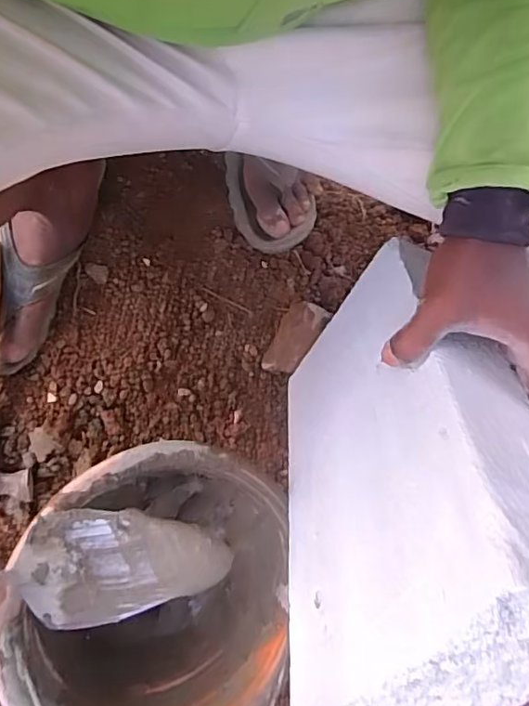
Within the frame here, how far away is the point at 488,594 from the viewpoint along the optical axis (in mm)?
259

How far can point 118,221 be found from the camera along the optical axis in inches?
23.97

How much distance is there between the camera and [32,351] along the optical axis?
0.57 m

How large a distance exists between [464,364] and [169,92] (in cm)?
26.3

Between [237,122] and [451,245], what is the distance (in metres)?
0.17

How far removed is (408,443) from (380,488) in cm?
3.5

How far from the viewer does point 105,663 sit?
0.53m

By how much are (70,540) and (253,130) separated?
31.9cm

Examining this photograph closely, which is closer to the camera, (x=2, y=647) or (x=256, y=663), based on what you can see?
(x=2, y=647)

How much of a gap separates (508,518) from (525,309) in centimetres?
14.8

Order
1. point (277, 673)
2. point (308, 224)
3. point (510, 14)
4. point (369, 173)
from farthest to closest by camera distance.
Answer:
point (308, 224)
point (277, 673)
point (369, 173)
point (510, 14)

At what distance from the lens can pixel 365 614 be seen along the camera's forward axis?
0.34 m

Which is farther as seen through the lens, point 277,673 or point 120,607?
point 277,673

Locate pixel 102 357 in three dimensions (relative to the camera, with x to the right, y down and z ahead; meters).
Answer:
(-0.178, 0.004, 0.596)

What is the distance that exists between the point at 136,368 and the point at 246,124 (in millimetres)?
305

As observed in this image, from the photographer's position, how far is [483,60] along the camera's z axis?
346 millimetres

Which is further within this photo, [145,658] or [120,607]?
[145,658]

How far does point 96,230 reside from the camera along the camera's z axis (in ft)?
1.97

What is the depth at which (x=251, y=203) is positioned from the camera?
0.67m

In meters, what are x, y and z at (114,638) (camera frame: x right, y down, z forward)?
(-0.147, 0.276, 0.545)

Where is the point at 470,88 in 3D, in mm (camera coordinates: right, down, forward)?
(129, -168, 356)

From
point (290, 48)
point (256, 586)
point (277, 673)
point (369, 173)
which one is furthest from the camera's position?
point (256, 586)

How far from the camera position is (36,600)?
376mm
